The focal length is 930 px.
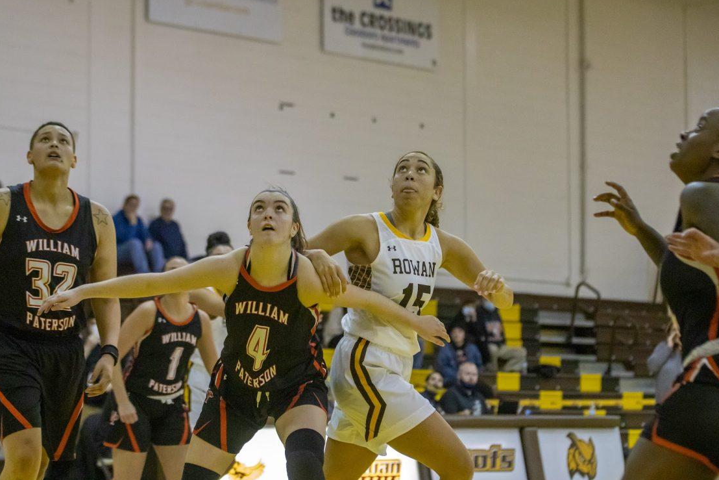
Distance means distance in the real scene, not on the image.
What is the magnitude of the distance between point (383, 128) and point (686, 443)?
44.8ft

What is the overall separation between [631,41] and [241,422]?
17350 millimetres

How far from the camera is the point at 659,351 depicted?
503 inches

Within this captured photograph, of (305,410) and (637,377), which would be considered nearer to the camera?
(305,410)

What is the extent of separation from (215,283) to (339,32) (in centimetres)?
1230

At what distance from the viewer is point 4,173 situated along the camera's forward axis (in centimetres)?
1322

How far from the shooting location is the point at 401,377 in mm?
4781

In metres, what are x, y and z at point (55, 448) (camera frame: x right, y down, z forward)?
(-1.57, 1.07, 4.80)

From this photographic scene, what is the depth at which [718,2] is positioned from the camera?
68.6 feet

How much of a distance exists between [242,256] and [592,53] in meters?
16.1

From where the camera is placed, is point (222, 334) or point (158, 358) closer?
point (158, 358)

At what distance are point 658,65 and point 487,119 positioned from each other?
4.95 m

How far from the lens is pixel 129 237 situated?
1358 centimetres

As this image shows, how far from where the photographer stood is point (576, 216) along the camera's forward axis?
61.2ft

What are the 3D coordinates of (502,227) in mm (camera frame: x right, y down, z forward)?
(2740, -248, 17764)

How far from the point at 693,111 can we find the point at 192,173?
1165 cm

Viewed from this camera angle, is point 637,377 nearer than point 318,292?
No

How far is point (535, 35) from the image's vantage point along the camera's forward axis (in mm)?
18445

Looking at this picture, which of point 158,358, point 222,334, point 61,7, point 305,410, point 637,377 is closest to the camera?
point 305,410

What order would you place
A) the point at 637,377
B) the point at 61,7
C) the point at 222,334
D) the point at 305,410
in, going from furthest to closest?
1. the point at 637,377
2. the point at 61,7
3. the point at 222,334
4. the point at 305,410

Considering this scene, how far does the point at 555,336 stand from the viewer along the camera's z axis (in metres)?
17.6

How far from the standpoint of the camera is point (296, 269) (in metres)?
4.49

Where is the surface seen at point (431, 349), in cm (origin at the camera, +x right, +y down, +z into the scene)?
(118, 178, 1516)
